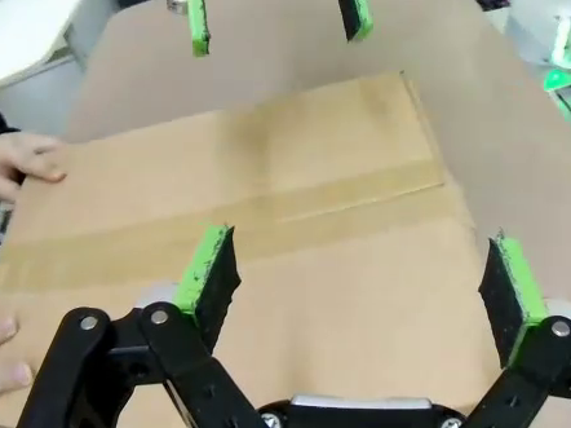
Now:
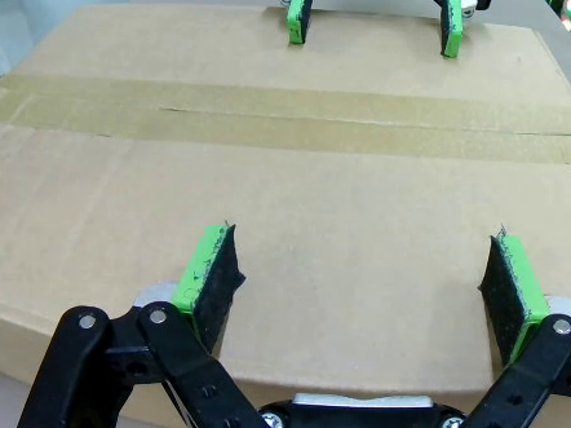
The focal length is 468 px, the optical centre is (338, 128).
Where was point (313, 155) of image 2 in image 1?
hidden
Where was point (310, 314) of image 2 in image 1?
hidden
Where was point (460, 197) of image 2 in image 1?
[328, 285]
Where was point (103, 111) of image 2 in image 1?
[79, 267]
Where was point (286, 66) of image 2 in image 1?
[195, 189]
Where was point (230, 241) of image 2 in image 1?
on the gripper
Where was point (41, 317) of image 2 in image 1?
out of view
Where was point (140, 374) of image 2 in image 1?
on the gripper
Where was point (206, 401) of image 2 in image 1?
on the gripper
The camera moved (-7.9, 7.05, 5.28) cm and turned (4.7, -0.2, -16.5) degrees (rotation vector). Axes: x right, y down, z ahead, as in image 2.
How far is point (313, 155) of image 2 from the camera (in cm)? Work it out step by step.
In image 1: hidden, so can't triangulate
Depth by eye ≈ 19.7 cm
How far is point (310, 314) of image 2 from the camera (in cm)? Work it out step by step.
In image 1: hidden, so can't triangulate
Depth by eye ≈ 13.9 cm
